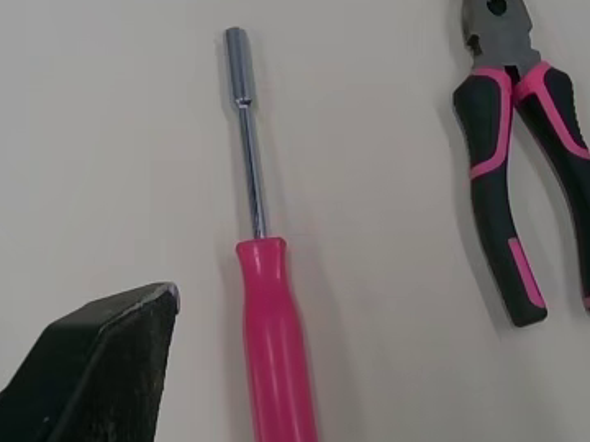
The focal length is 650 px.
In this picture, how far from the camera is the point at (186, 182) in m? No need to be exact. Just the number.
0.25
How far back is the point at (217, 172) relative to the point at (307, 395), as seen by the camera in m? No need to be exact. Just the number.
0.04
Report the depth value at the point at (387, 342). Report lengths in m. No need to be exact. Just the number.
0.24
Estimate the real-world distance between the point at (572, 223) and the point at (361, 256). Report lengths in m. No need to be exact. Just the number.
0.09
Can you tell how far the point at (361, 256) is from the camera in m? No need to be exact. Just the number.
0.25
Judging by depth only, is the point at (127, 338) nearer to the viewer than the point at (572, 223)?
yes
